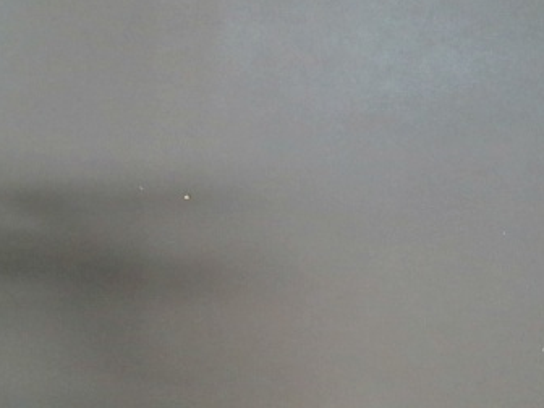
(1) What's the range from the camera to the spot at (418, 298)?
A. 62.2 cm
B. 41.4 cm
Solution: A.
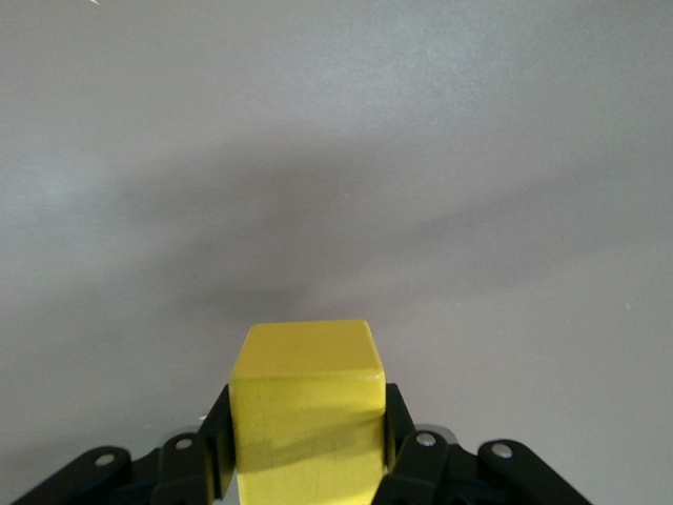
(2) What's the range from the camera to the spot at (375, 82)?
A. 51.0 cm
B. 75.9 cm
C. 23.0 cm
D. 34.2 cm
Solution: C.
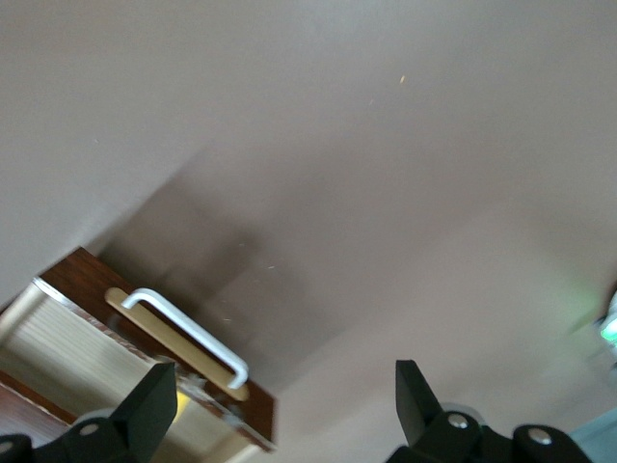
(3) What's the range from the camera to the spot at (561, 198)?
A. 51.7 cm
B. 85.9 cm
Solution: A.
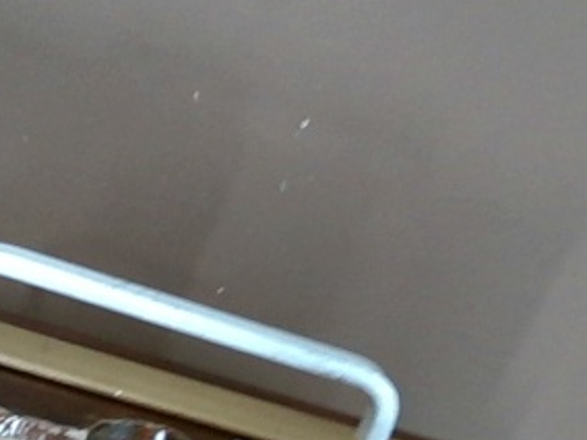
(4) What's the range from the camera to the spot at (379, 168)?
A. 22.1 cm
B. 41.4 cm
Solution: B.
